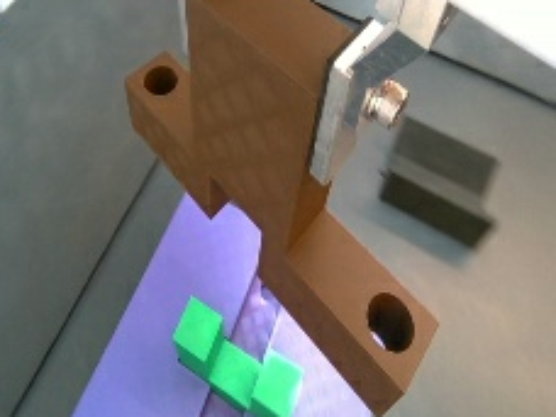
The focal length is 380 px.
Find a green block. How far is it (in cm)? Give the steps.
Pixel: (274, 396)
Edge pixels: (258, 386), (295, 398)
Size in pixels = √((295 - 258)² + (398 - 386)²) = 39 px
Real size ≈ 2.8 cm
Depth = focal length × real size / size in pixels = 380 × 2.8 / 39 = 27.3 cm
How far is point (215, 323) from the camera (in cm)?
30.6
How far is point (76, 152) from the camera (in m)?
0.427
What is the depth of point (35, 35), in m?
0.401
